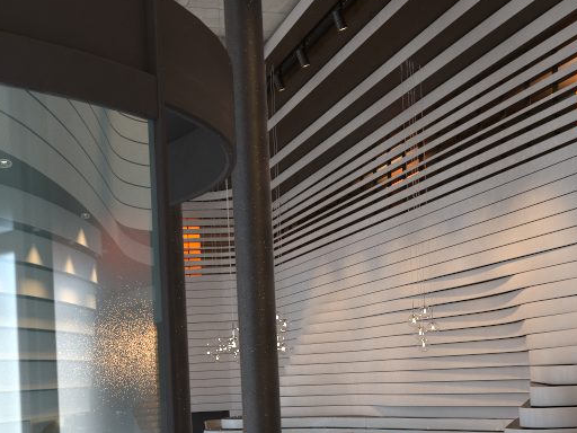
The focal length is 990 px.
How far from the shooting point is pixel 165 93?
9.63 feet

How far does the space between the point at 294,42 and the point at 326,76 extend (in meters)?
1.06

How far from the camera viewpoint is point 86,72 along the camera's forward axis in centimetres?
263

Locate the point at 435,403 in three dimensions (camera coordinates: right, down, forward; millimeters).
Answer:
(2138, 2697, 14182)

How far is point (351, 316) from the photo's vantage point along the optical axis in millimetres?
16633

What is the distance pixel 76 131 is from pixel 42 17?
11.3 inches

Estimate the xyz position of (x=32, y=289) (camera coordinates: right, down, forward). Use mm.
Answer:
(-622, 177, 2421)

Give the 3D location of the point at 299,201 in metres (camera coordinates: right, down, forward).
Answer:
(0.22, -0.28, 19.97)

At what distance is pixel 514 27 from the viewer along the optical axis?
37.7 feet

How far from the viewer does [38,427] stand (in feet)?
7.77

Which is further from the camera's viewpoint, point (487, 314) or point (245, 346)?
point (487, 314)

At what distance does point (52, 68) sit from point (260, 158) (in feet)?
23.8

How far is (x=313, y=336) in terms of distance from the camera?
1741 centimetres

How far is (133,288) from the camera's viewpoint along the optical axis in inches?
105

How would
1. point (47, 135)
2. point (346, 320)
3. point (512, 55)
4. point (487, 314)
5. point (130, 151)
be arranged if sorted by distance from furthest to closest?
1. point (346, 320)
2. point (487, 314)
3. point (512, 55)
4. point (130, 151)
5. point (47, 135)

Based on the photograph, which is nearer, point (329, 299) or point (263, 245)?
point (263, 245)

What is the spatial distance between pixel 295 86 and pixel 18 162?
42.6ft

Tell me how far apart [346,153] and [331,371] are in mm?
3716

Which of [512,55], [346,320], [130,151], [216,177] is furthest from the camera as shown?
[346,320]

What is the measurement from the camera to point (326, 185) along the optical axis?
18.4 m

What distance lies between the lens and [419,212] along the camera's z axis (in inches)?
557

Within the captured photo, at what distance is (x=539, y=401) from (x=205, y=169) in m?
5.48

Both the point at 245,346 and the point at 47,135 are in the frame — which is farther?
the point at 245,346
